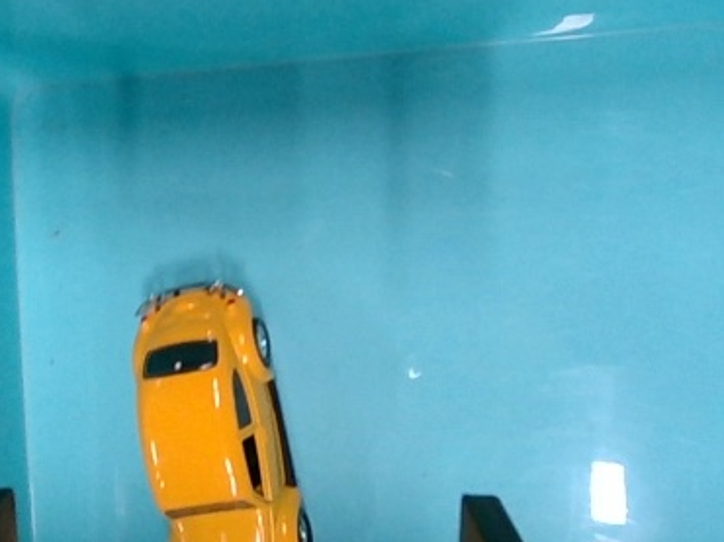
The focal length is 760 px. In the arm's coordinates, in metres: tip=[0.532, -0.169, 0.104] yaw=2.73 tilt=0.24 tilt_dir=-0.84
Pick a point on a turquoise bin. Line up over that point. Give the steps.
Turquoise bin: pixel (548, 155)
Going straight down, the gripper lands at: (322, 404)
Gap right in the picture ~ 0.075 m
Gap up in the picture ~ 0.083 m
Picture right, in the arm's axes = (cos(yaw), sin(yaw)) = (cos(2.73), sin(2.73)) = (-0.916, 0.400)
Picture up, in the arm's axes = (-sin(yaw), cos(yaw)) = (-0.400, -0.916)
Move = gap right * picture right + gap up * picture up = 0.075 * (-0.916, 0.400) + 0.083 * (-0.400, -0.916) = (-0.102, -0.046) m
Target = tip + move = (0.532, -0.169) + (-0.102, -0.046) = (0.430, -0.215) m
Distance to move = sqrt((-0.102)**2 + (-0.046)**2) = 0.112 m
Lined up before moving (within 0.02 m)? 0.112 >= 0.02, so no
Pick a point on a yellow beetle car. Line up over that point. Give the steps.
Yellow beetle car: pixel (208, 404)
Going straight down, the gripper lands at: (322, 404)
Gap right in the picture ~ -0.030 m
Gap up in the picture ~ 0.008 m
Picture right, in the arm's axes = (cos(yaw), sin(yaw)) = (cos(2.73), sin(2.73)) = (-0.916, 0.400)
Picture up, in the arm's axes = (-sin(yaw), cos(yaw)) = (-0.400, -0.916)
Move = gap right * picture right + gap up * picture up = -0.030 * (-0.916, 0.400) + 0.008 * (-0.400, -0.916) = (0.024, -0.019) m
Target = tip + move = (0.532, -0.169) + (0.024, -0.019) = (0.556, -0.188) m
Distance to move = sqrt(0.024**2 + (-0.019)**2) = 0.031 m
Lined up before moving (within 0.02 m)? 0.031 >= 0.02, so no
